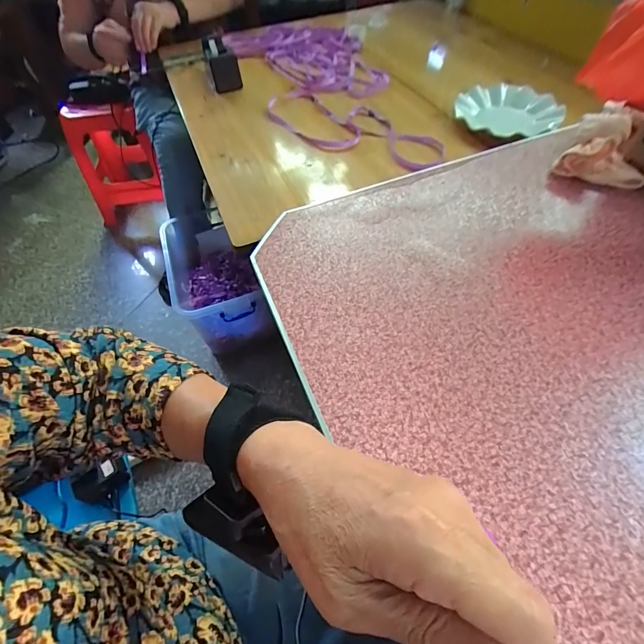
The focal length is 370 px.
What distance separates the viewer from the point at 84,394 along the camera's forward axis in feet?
0.864

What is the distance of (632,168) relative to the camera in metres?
0.497

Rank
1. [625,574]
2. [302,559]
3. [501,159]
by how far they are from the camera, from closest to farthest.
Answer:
[302,559] → [625,574] → [501,159]

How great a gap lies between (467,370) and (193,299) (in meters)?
1.062

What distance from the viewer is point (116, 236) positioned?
1.685 metres

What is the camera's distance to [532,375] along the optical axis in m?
0.350

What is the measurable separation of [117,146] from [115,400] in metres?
1.948

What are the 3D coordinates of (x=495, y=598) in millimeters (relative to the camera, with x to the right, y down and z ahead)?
(56, 89, 120)

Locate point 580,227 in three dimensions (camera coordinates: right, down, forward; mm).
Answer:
(321, -117, 461)

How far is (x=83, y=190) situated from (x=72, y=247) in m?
0.525

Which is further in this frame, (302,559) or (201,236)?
(201,236)

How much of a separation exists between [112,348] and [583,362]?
0.417 metres

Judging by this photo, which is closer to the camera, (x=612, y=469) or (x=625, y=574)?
(x=625, y=574)

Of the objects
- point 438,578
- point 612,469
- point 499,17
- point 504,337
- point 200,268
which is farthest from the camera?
point 200,268

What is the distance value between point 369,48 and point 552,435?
2.918 ft

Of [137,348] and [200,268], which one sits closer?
[137,348]

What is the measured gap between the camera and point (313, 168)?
2.304ft

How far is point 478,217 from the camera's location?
0.485m

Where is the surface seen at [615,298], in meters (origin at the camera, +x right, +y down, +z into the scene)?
(0.312, -0.025, 0.394)

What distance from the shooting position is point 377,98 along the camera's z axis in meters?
0.714

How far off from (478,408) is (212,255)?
1247 mm

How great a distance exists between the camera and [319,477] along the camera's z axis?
6.61 inches

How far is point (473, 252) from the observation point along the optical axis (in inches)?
17.76
